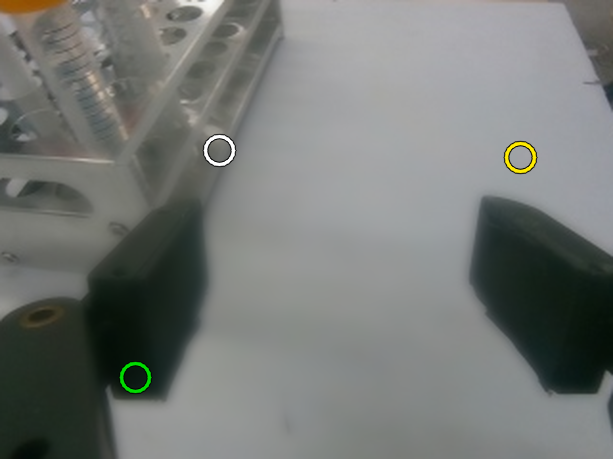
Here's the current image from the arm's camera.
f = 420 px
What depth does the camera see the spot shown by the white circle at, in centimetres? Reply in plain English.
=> The distance from the camera to the spot shown by the white circle is 23.1 cm.
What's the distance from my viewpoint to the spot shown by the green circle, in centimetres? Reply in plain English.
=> As far as I can tell, the spot shown by the green circle is 7.2 cm from the camera.
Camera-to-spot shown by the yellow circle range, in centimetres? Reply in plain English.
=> The spot shown by the yellow circle lies at roughly 23.2 cm from the camera.
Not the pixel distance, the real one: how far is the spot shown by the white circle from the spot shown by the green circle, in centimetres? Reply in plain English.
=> A string stretched from the spot shown by the white circle to the spot shown by the green circle would measure 17.5 cm.
